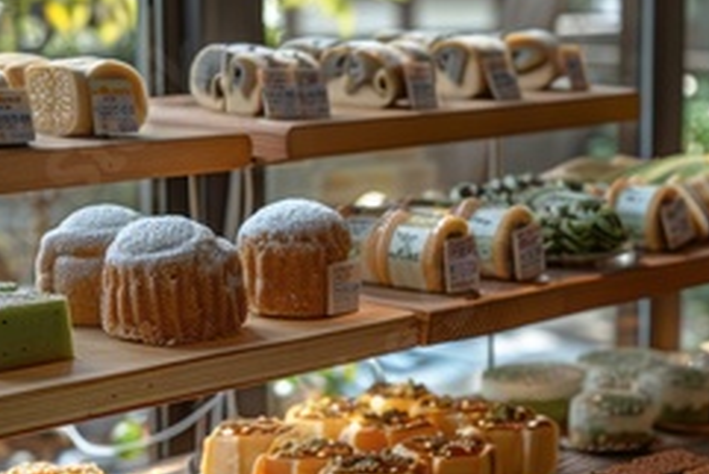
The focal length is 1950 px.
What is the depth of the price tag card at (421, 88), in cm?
272.7
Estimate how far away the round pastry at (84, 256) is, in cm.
233.4
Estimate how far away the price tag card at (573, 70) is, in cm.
306.8
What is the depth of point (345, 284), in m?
2.424
